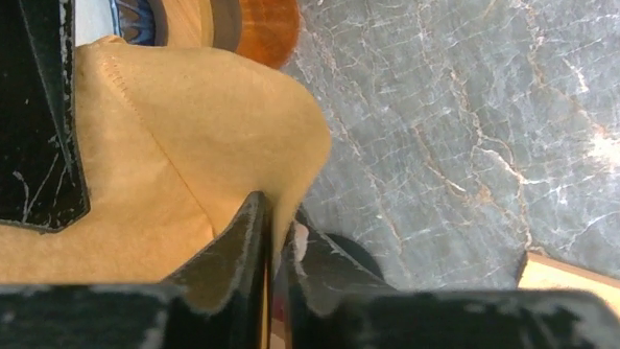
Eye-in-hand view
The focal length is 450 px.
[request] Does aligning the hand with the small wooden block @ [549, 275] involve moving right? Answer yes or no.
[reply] Yes
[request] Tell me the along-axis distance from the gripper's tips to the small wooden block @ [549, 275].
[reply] Roughly 0.039 meters ahead of the tips.
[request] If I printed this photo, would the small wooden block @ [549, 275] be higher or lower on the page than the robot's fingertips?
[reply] The small wooden block @ [549, 275] is lower in the photo.
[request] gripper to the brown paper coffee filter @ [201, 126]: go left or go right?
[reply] Should be left.
